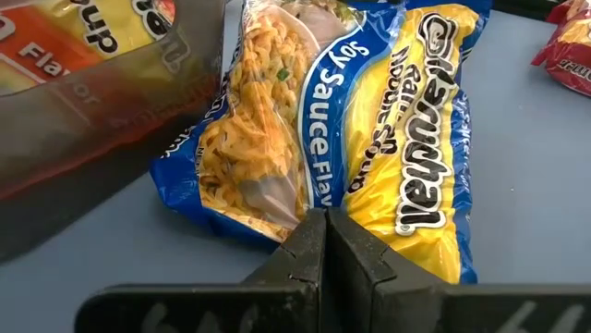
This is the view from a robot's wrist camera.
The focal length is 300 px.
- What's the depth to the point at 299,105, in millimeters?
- about 106 mm
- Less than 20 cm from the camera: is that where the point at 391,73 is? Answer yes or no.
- yes
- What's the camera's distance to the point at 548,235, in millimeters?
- about 121 mm
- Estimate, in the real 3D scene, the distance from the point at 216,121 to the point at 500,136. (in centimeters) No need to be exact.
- about 15 cm
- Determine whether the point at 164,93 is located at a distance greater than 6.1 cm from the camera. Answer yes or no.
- yes
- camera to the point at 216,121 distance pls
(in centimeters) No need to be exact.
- about 11 cm
